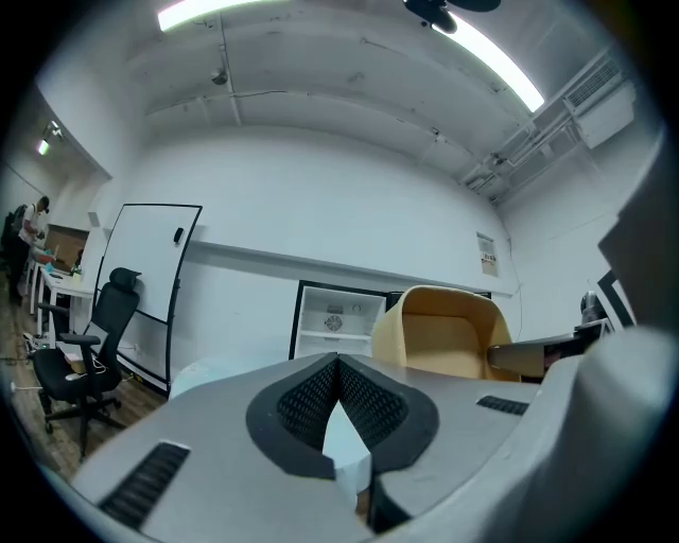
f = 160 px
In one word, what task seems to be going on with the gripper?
Manipulation
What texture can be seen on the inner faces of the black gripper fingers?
The inner faces have a fine mesh or grid-like texture.
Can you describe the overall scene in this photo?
This is a wide fisheye view of a white-walled room with long ceiling lights, seen from a gripper whose jaws fill the foreground. An office chair and a whiteboard stand on the left, and a tan open container sits to the right beyond the gripper. A person is standing near a table in the background on the far left.
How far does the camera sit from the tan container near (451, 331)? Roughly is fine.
About 15 cm
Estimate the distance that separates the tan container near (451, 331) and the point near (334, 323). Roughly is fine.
About 75 cm
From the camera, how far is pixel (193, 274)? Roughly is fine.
About 108 cm
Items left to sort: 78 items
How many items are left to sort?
There are 78 items left to sort.
